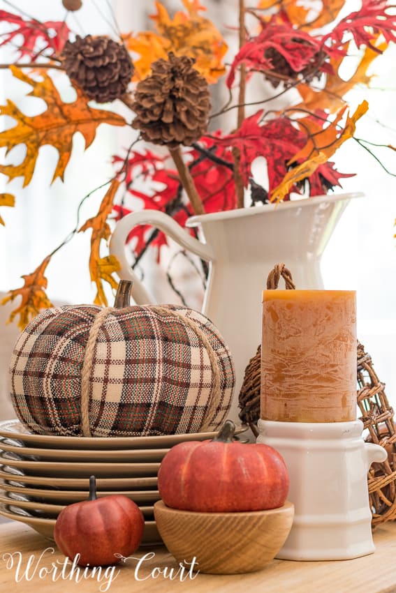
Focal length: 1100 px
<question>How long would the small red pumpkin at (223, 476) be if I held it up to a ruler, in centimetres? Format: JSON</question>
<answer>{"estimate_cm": 9.9}</answer>
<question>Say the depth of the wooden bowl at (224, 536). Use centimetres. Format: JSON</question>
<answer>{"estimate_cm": 83.2}</answer>
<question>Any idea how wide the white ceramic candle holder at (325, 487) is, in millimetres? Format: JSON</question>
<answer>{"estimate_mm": 86}</answer>
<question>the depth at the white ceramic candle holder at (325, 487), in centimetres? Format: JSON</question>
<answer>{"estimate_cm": 90.5}</answer>
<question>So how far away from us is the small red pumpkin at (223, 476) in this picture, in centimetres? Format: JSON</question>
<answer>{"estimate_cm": 83.0}</answer>
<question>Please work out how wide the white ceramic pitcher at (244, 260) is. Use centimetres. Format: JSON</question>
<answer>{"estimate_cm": 24.8}</answer>
